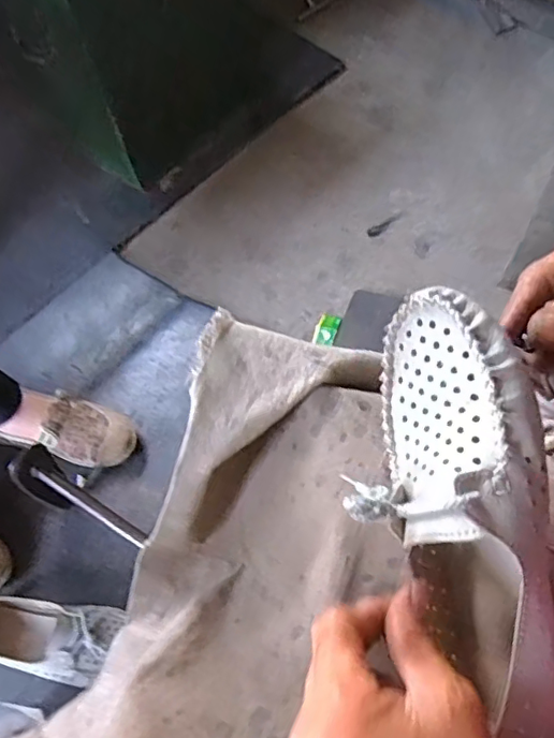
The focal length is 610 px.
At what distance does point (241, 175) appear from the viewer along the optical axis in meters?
1.18

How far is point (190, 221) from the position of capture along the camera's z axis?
1119 mm

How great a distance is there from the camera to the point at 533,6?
1255mm

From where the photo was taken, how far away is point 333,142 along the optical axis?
117.8cm

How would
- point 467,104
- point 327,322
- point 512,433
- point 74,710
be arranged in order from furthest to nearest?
1. point 467,104
2. point 327,322
3. point 74,710
4. point 512,433

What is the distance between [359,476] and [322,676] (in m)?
0.14

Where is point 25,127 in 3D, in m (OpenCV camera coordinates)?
(-0.441, -0.417, 1.194)

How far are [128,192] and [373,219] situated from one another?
42.3cm

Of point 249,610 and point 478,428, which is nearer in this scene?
point 478,428

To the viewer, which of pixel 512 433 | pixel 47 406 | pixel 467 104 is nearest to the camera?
pixel 512 433

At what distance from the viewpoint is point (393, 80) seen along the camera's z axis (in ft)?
3.99

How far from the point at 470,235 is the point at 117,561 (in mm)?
730

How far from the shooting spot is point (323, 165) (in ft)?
3.81

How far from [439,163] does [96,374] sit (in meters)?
0.68

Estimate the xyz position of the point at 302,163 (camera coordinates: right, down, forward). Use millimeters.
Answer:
(50, -363, 1171)

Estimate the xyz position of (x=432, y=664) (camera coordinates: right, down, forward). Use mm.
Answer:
(68, 129, 246)

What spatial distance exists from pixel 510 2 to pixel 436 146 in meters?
0.40

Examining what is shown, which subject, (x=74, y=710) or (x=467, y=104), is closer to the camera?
(x=74, y=710)

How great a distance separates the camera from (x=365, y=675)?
0.759ft

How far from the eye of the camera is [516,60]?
1.20m

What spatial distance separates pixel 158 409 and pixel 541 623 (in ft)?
2.31

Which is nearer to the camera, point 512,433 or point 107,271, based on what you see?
point 512,433

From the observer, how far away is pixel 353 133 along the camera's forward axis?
1.17 metres
